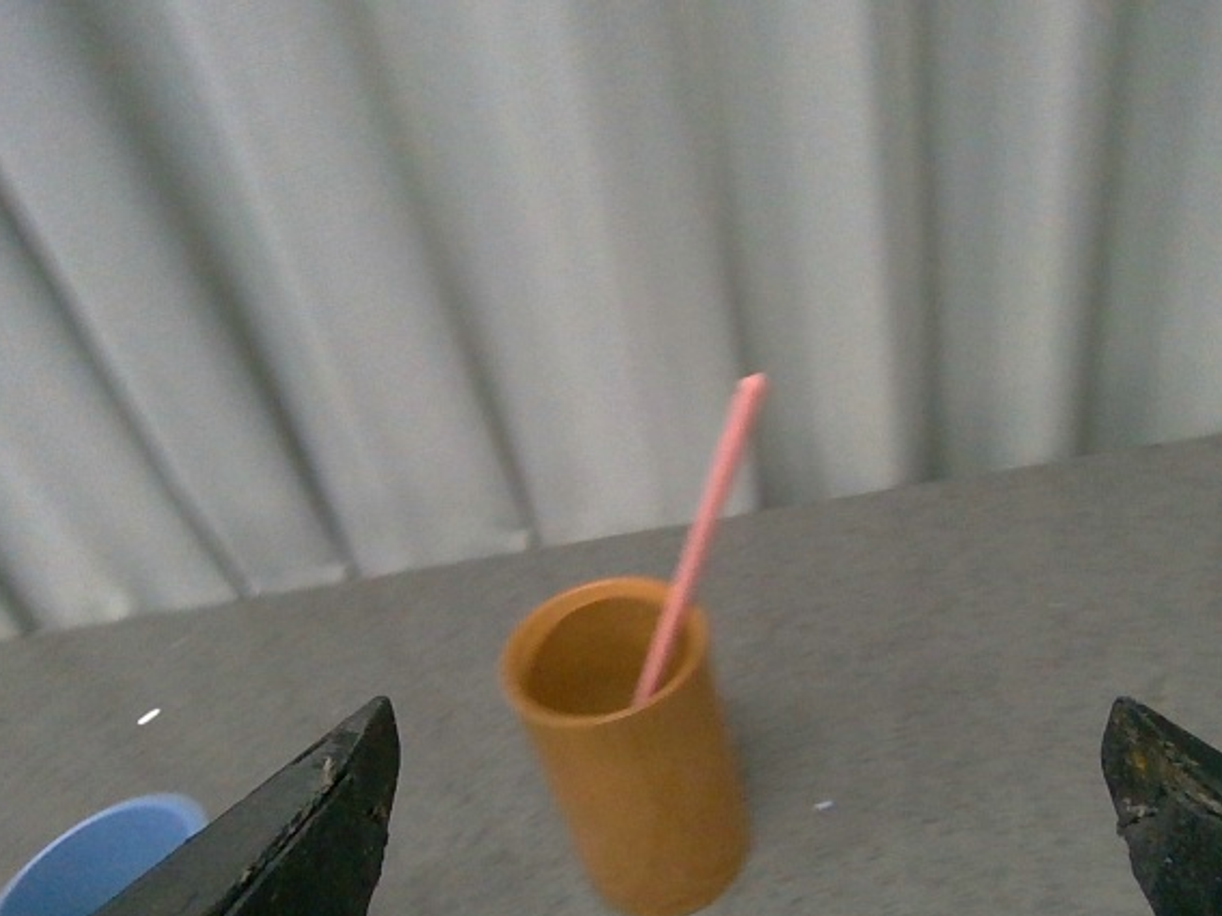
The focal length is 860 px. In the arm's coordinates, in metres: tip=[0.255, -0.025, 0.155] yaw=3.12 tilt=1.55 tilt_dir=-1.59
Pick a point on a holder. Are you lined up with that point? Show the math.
Holder: pixel (632, 755)
Going straight down, the gripper lands: below the picture
Gap right in the picture ≈ -0.054 m
Gap up in the picture ≈ 0.153 m
Picture right, in the arm's axes = (cos(yaw), sin(yaw)) = (cos(3.12), sin(3.12)) = (-1.000, 0.022)
Picture up, in the arm's axes = (-sin(yaw), cos(yaw)) = (-0.022, -1.000)
Move = gap right × picture right + gap up × picture up = -0.054 × (-1.000, 0.022) + 0.153 × (-0.022, -1.000) = (0.051, -0.154) m
New position = tip + move = (0.255, -0.025) + (0.051, -0.154) = (0.306, -0.179) m
Distance to move = √(0.051² + (-0.154)²) = 0.162 m
Lined up (within 0.02 m)? 0.162 ≥ 0.02, so no
